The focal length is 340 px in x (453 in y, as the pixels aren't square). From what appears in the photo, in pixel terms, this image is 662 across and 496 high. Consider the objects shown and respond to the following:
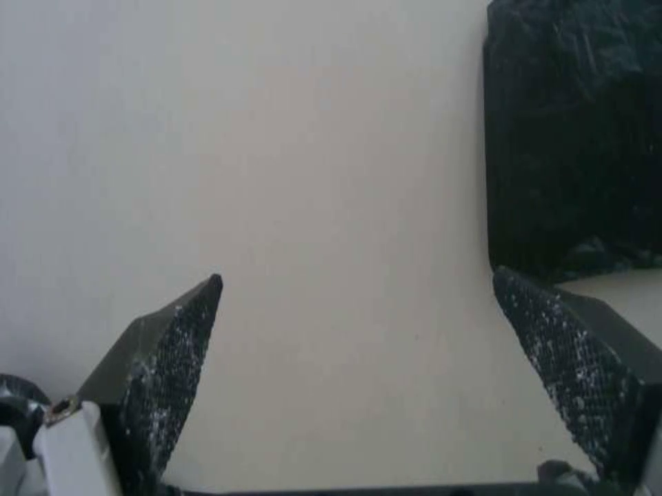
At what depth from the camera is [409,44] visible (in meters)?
0.444

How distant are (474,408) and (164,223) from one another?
1.929ft

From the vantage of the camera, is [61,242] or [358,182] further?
[61,242]

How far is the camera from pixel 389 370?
58.6 centimetres

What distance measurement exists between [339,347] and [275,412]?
17.3 centimetres

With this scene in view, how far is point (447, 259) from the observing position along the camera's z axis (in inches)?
20.42

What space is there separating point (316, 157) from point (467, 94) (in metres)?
0.219

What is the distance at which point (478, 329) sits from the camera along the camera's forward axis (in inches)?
21.19

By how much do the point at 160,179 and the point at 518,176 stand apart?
55.2cm

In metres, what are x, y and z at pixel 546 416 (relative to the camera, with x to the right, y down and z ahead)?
(0.355, 0.203, 0.546)

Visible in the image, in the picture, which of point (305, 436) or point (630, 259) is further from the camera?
point (305, 436)

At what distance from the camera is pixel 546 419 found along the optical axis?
0.548 meters

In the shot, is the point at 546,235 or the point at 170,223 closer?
the point at 546,235

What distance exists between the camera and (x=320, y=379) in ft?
2.017

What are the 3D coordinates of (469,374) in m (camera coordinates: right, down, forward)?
(0.233, 0.154, 0.559)

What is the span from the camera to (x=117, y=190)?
1.927 ft

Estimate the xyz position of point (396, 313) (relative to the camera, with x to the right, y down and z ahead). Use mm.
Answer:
(110, 78, 558)

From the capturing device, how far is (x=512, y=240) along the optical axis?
18.40 inches

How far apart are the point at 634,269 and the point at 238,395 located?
66.7 centimetres

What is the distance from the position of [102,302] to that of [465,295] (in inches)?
26.62

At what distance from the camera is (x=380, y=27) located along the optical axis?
0.445 meters
